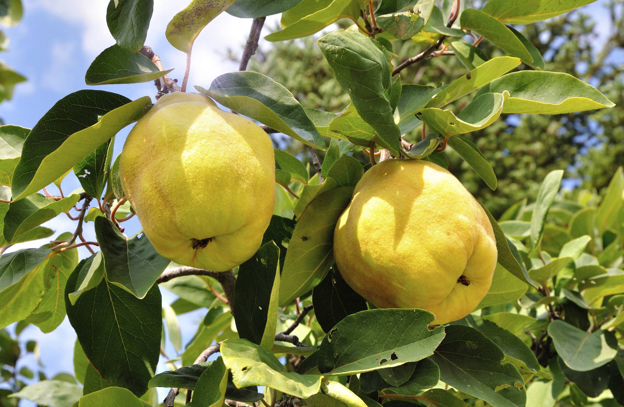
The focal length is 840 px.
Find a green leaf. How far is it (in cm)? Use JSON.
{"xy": [72, 135], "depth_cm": 43.0}
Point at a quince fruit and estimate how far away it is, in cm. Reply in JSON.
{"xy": [199, 181], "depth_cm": 40.0}
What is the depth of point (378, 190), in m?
0.46
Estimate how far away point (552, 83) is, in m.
0.48
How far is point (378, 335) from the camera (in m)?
0.43
